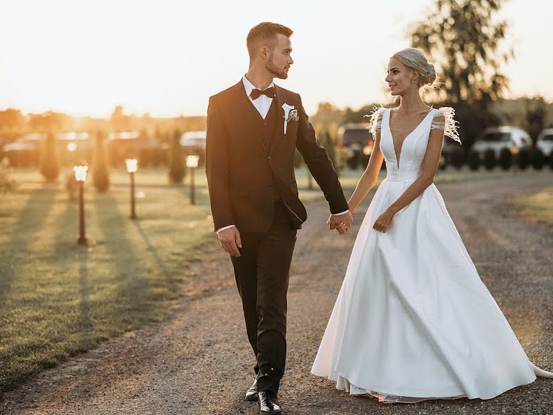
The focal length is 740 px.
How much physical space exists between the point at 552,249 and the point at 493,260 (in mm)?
1388

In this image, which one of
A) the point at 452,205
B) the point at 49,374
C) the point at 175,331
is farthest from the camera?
the point at 452,205

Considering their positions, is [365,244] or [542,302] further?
[542,302]

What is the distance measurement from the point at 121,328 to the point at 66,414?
2259 millimetres

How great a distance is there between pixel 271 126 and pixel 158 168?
35187 millimetres

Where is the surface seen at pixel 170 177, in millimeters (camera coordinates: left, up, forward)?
(3849, 1105, 26840)

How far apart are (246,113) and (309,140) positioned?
0.44 meters

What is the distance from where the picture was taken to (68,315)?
282 inches

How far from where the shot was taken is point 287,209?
13.9 feet

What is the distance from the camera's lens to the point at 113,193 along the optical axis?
74.5ft

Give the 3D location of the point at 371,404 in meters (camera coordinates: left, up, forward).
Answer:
(-0.56, -1.16, 4.32)

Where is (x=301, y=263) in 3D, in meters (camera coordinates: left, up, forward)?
(-0.34, -0.76, 9.93)

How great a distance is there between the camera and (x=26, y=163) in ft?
131

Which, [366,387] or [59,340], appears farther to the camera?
[59,340]

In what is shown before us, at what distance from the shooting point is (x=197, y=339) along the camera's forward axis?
616 centimetres

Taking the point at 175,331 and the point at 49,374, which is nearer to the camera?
the point at 49,374

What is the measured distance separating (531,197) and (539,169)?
543 inches

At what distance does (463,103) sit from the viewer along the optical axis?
42.1m

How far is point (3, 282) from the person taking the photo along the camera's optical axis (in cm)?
898

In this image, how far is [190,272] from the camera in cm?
962

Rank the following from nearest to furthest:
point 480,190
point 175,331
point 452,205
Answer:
point 175,331 < point 452,205 < point 480,190

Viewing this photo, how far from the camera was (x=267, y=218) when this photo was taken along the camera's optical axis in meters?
4.20

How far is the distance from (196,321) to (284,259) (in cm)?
283
